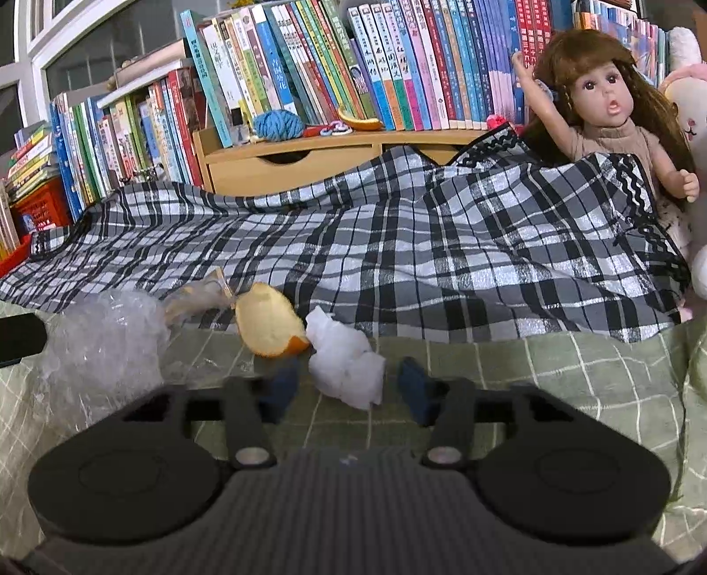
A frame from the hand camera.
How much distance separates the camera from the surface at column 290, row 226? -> ~14.7 in
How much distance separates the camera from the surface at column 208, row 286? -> ~9.6 in
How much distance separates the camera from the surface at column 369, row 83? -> ~14.2 in
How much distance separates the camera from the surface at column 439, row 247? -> ~11.3 in
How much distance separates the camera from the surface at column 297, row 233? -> ~13.7 in
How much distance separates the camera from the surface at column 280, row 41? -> ~14.6 in
